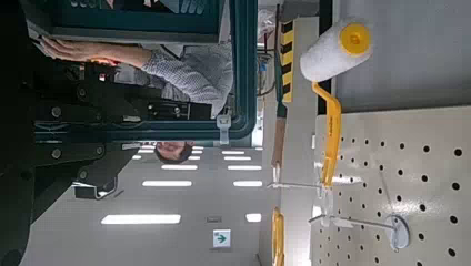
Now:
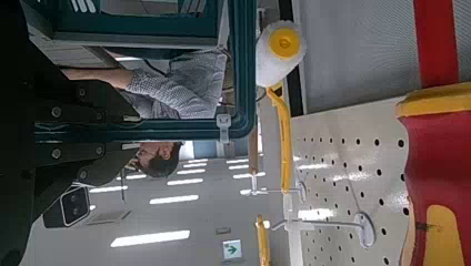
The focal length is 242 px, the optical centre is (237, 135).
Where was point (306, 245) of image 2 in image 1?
[317, 241]
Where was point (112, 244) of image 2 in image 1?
[103, 221]
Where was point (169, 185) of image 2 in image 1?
[163, 169]
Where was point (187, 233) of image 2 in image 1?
[178, 218]
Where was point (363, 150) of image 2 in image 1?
[407, 155]
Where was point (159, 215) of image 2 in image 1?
[151, 198]
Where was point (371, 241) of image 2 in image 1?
[404, 244]
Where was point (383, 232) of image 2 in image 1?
[421, 237]
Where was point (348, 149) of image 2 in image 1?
[387, 152]
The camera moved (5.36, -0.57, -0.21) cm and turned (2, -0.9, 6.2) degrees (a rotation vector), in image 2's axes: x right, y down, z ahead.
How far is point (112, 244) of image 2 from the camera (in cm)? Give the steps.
Same point in image 1: (103, 221)
Lens distortion: small
Without the rotation = (103, 221) rotated by (-2, 0.9, -6.2) degrees = (117, 244)
Disparity in x = 117 - 112 = 5 px, too small to triangulate
Estimated depth ≈ 316.0 cm
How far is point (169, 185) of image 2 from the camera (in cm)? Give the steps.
Same point in image 1: (163, 169)
Lens distortion: small
Without the rotation = (163, 169) rotated by (-2, 0.9, -6.2) degrees = (171, 185)
Disparity in x = 171 - 169 = 2 px, too small to triangulate
Estimated depth ≈ 369.1 cm
